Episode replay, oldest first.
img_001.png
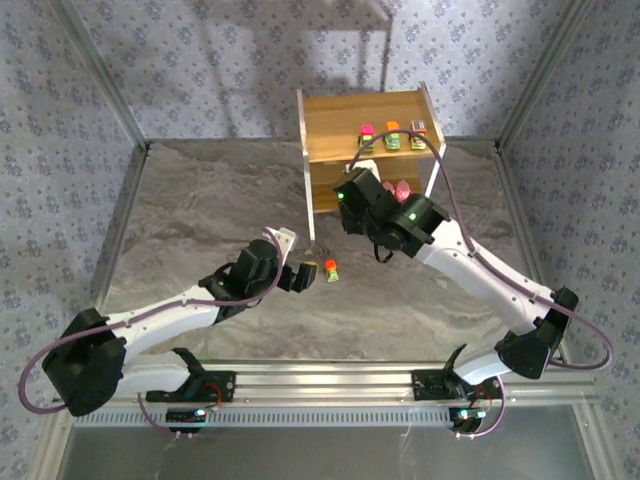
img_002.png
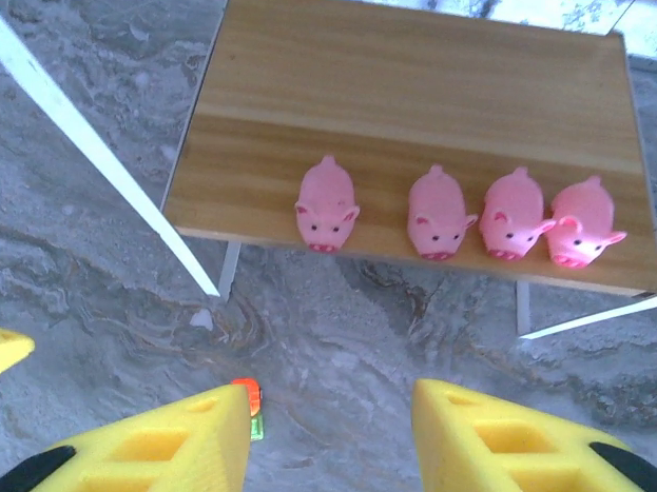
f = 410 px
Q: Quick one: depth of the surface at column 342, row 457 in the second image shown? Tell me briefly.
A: Maybe 34.0 centimetres.
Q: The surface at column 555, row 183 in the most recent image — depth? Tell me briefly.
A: Close to 25.4 centimetres.
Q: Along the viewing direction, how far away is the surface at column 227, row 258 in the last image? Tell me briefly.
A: 39.4 centimetres or so.
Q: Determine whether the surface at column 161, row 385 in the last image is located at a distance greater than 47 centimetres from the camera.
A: Nope.
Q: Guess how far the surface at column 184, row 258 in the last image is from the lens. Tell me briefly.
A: 27.3 centimetres from the camera.
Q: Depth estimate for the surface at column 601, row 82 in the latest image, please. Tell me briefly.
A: Somewhere near 28.5 centimetres.
